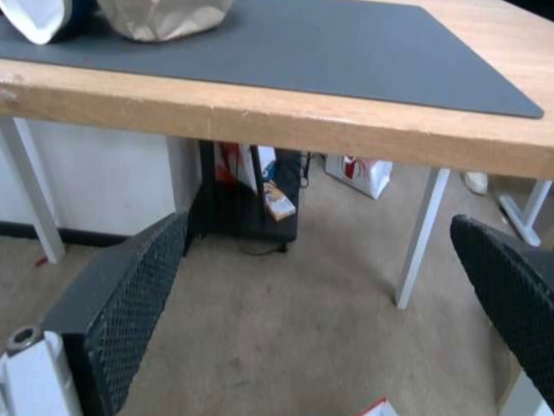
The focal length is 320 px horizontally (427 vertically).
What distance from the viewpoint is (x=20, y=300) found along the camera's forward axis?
1042 millimetres

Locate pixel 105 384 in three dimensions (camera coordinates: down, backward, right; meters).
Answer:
(0.030, -0.073, -0.038)

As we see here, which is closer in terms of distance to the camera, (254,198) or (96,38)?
(96,38)

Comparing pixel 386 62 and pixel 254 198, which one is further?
pixel 254 198

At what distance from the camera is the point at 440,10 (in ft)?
1.81

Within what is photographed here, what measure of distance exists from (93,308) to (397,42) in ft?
1.29

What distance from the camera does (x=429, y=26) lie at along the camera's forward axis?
44.1 cm

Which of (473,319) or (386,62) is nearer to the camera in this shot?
(386,62)

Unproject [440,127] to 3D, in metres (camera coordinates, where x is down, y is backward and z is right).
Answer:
(-0.042, -0.218, 0.114)

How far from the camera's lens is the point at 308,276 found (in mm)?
1161

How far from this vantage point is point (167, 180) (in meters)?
1.07

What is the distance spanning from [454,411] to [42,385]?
1021 mm

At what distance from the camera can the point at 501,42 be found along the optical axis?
1.320 ft

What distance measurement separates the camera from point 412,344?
3.247ft

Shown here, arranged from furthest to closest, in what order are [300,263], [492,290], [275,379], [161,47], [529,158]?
[300,263] > [275,379] > [161,47] > [529,158] > [492,290]

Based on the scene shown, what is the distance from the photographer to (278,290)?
1111 millimetres

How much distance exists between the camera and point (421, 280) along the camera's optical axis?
1.18 metres

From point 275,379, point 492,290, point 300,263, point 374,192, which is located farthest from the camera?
point 374,192

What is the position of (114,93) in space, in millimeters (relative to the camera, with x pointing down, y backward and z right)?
(-61, -235, -116)

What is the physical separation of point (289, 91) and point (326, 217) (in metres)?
1.17

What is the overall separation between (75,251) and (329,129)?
124.6 cm

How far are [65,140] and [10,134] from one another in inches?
5.16

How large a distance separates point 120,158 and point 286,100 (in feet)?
3.12
